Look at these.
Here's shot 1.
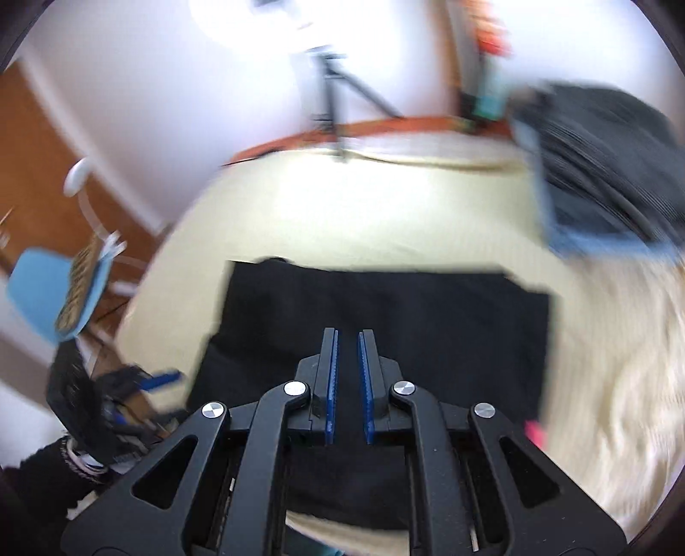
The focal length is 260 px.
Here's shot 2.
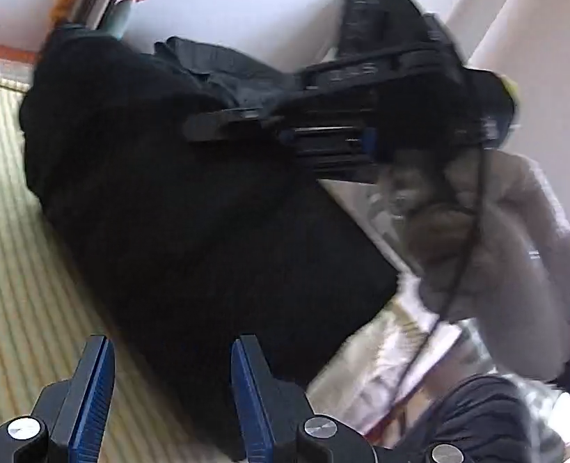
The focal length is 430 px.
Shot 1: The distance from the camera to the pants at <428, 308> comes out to 7.3 inches.
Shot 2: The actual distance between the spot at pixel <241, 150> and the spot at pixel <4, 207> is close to 7.7 inches.
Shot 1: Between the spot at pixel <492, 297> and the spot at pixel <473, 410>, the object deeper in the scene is the spot at pixel <492, 297>.
